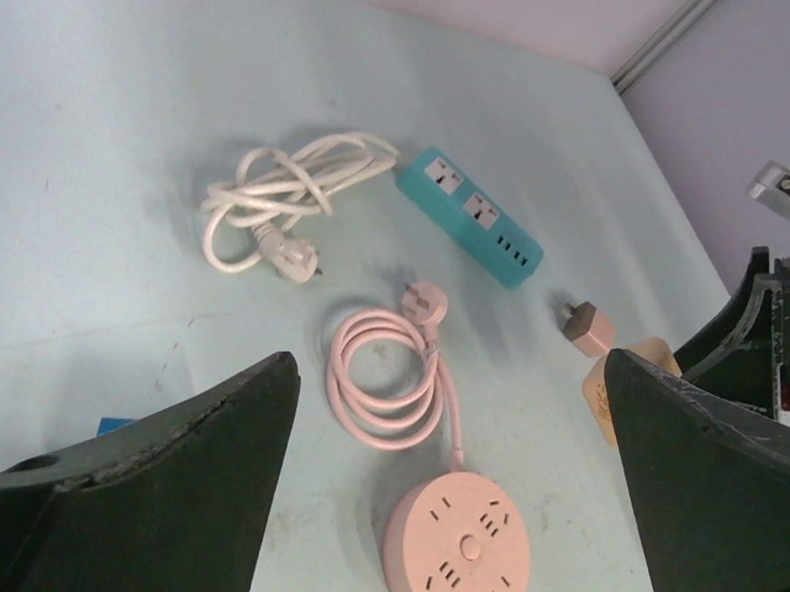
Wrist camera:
Looking at the image, is the teal power strip at [433, 181] situated on the gripper's left or right?
left

remaining TCP advance to the teal power strip at [433, 181] in centimetres? Round it. Number only.
32

